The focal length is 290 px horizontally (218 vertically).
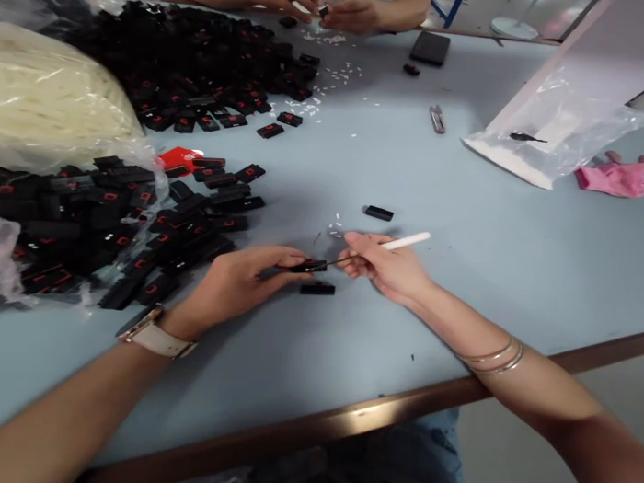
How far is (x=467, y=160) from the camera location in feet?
1.46

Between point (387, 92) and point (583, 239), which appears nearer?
point (583, 239)

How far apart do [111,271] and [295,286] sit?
0.19m

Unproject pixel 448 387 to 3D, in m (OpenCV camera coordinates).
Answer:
(0.135, 0.199, 0.319)

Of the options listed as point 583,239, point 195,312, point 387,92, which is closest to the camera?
point 195,312

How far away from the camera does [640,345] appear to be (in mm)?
360

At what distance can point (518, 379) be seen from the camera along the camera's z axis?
0.28 metres

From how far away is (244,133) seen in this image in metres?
0.45

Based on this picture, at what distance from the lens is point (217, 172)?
42.0 centimetres

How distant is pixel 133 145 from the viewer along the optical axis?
38.3cm

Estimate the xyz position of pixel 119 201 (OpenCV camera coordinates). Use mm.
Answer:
(-218, -62, 363)

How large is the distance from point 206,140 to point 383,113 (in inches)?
11.82

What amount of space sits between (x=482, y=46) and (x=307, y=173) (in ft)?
2.32

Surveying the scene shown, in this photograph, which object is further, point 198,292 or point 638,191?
point 638,191

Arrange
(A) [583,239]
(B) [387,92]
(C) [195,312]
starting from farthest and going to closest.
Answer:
(B) [387,92] → (A) [583,239] → (C) [195,312]

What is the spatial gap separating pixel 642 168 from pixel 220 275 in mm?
690

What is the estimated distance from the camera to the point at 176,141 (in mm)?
444

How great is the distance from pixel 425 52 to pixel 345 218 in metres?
0.59

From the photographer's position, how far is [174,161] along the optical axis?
0.42m

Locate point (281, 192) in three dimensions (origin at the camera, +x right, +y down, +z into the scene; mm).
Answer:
(-53, -91, 409)

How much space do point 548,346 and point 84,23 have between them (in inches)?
35.66

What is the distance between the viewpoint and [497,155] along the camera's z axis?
44.1 centimetres

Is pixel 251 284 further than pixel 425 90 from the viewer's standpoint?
No
